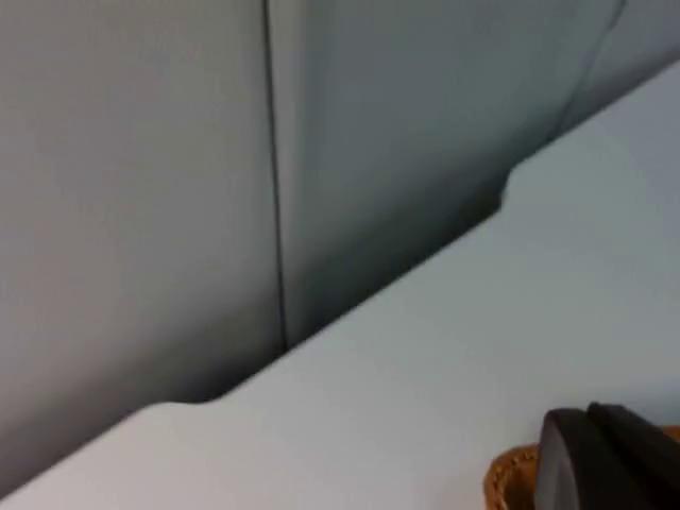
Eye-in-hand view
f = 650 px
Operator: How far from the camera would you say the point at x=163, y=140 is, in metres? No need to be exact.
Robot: Roughly 0.37 m from the viewpoint.
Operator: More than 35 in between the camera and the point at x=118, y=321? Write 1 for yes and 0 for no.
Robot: 0
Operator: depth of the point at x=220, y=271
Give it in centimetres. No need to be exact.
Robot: 51 cm, roughly.
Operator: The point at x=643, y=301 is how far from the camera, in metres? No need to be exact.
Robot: Depth: 0.60 m.
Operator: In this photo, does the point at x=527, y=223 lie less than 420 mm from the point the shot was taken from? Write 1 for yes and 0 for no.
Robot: 0
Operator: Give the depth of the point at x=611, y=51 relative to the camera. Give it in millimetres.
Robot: I'd say 689 mm.
